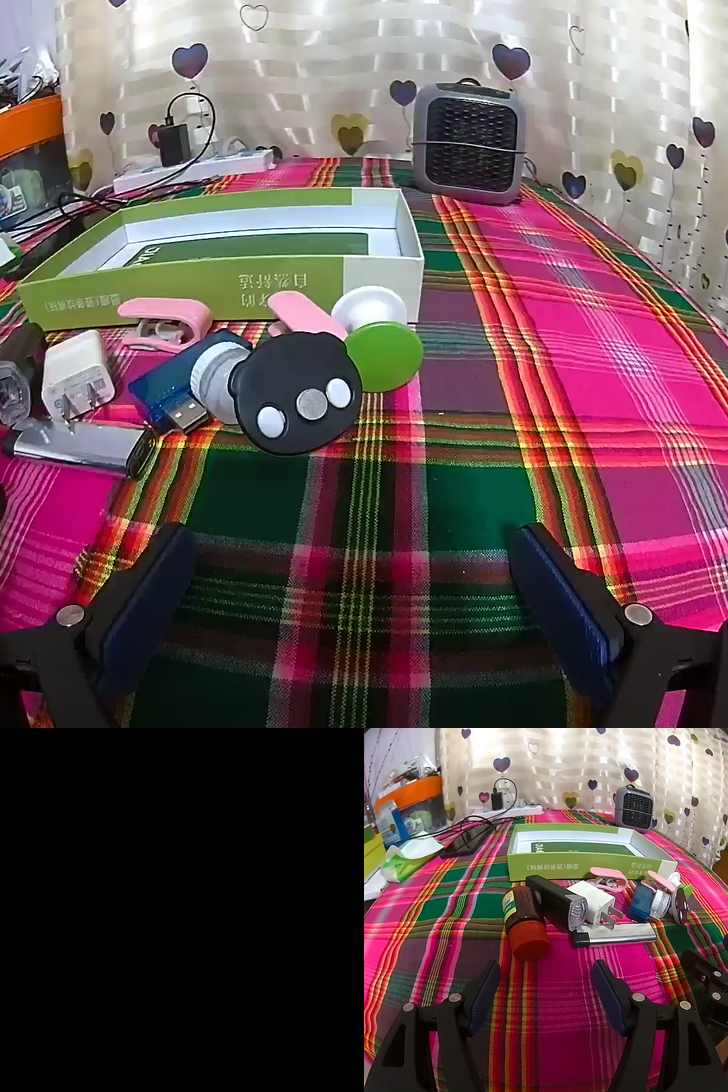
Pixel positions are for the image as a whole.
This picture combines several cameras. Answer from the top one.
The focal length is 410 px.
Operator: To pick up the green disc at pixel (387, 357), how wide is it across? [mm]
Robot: 24
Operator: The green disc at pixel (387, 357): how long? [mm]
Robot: 44
